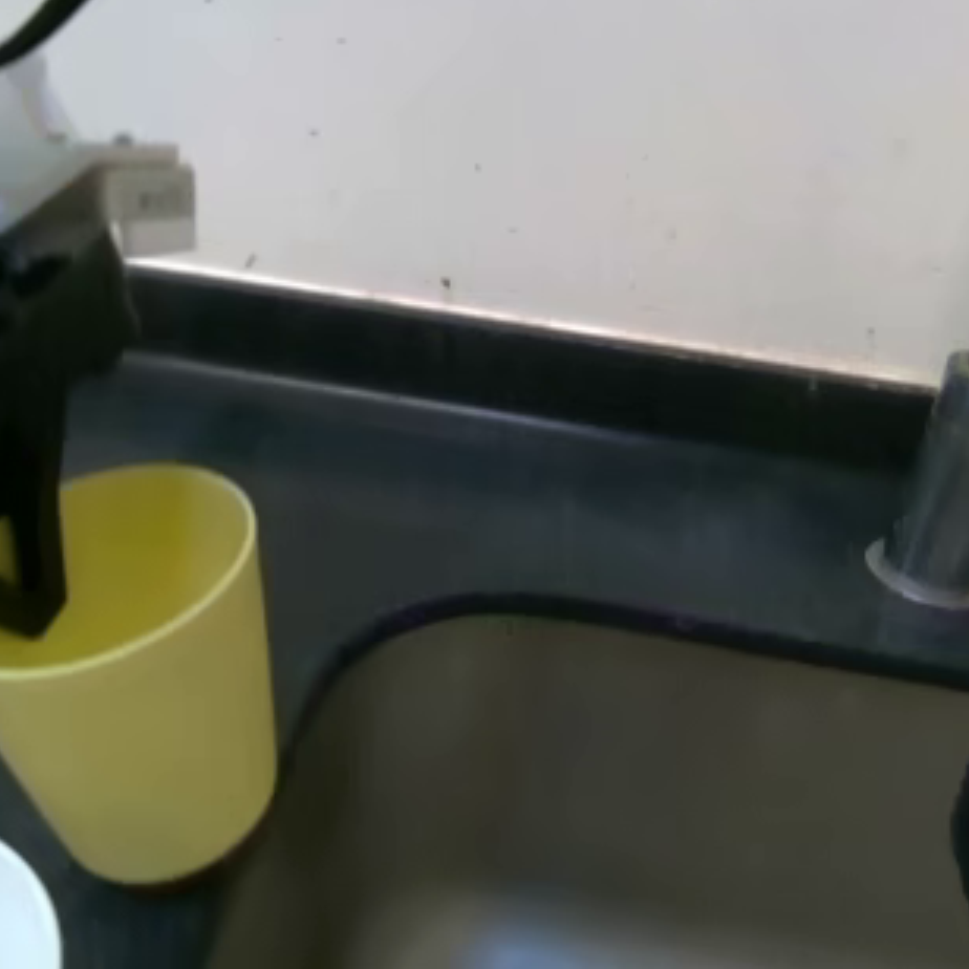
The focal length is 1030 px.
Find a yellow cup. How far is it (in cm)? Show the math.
Position in the image: (111, 671)
Edges: (10, 769), (263, 583)
Apparent size = √((263 − 10)² + (769 − 583)²) = 314 px
Physical size ≈ 6.5 cm
Distance = focal length × physical size ÷ apparent size = 1030 × 6.5 ÷ 314 = 21.3 cm
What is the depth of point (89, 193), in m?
0.25
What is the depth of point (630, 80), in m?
0.46
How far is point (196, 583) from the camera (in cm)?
26.2
